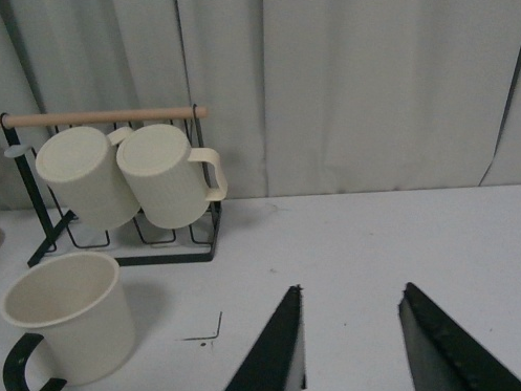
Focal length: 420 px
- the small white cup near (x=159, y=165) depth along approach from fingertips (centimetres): 30
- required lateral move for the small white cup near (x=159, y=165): left
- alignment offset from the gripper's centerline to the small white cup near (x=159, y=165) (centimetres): 15 left and 11 down
